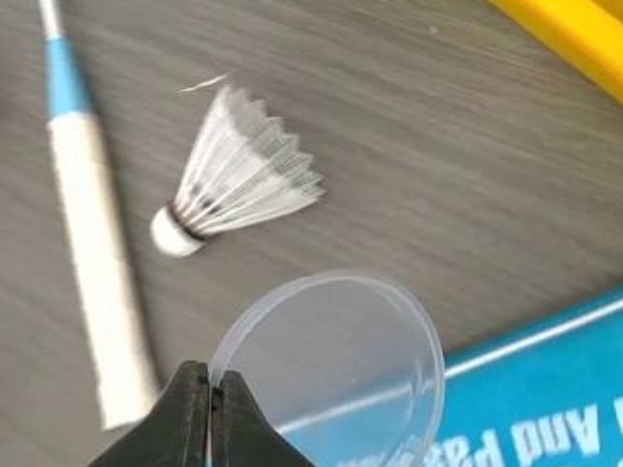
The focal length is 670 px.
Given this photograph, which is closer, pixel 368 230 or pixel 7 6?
pixel 368 230

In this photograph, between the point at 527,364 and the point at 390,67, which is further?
the point at 390,67

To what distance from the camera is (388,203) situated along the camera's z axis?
1.037 ft

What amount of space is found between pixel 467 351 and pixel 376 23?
0.157 meters

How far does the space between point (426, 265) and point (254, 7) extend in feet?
0.508

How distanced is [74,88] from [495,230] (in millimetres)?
217

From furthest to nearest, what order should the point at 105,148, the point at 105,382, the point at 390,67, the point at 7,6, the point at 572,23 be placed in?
1. the point at 7,6
2. the point at 105,148
3. the point at 390,67
4. the point at 105,382
5. the point at 572,23

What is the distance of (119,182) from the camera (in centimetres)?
34.8

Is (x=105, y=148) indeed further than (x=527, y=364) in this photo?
Yes

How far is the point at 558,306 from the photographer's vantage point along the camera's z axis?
0.962 feet

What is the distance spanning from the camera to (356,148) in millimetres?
324

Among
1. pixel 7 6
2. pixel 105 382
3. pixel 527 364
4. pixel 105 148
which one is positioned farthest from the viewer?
pixel 7 6

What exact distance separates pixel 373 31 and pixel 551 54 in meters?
0.078

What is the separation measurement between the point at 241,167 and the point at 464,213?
0.101 metres

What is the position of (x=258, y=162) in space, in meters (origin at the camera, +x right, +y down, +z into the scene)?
(-0.022, -0.029, 0.279)

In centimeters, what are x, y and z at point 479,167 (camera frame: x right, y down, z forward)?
(7.2, -2.8, 31.0)

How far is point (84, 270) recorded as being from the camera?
0.319 m

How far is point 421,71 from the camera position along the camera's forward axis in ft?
1.061

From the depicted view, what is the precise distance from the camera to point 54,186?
14.06 inches

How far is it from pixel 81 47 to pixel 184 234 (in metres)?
0.136

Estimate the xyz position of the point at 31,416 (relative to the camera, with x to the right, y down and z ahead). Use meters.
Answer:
(-0.150, 0.098, 0.337)

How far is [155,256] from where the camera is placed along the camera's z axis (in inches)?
13.26

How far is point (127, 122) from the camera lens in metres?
0.353
